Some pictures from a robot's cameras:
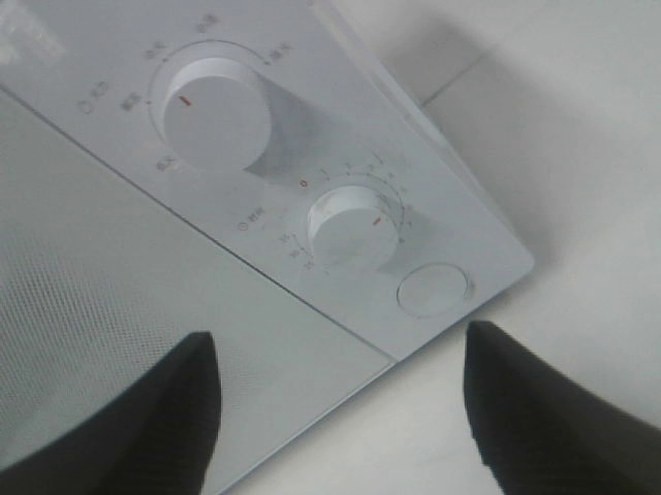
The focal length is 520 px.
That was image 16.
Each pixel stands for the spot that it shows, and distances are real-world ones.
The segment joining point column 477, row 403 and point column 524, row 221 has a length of 0.218 m.
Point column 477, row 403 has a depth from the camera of 0.111 m.
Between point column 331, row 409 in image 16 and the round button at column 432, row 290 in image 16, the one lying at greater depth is point column 331, row 409 in image 16.
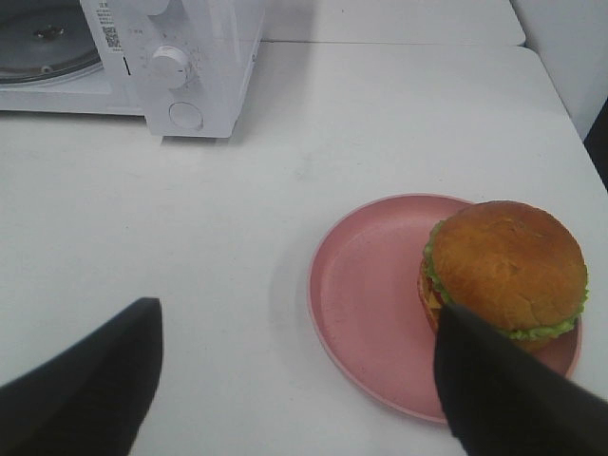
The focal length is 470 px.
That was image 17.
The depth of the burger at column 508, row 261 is 0.292 m.
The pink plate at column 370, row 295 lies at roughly 0.385 m from the camera.
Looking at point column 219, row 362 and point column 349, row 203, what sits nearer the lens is point column 219, row 362.
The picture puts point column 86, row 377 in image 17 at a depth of 0.079 m.
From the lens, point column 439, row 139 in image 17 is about 0.531 m away.
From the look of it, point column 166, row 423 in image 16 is 0.098 m from the camera.
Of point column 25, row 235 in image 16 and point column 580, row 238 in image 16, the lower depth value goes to point column 25, row 235 in image 16.
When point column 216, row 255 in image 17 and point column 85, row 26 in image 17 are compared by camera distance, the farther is point column 85, row 26 in image 17.
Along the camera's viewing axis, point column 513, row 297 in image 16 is 0.278 m out.
